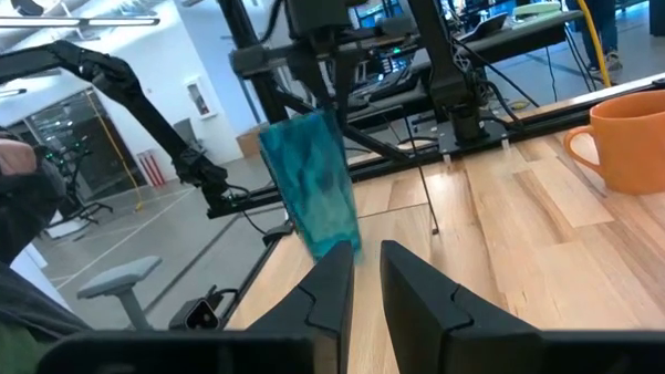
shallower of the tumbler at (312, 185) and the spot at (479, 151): The tumbler at (312, 185).
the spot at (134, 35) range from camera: 492.8 cm.
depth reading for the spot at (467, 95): 64.3 cm.
